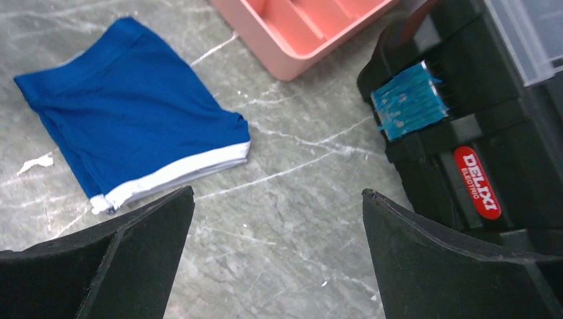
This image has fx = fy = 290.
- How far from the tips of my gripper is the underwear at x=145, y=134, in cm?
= 25.9
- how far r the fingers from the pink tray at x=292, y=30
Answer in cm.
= 33.0
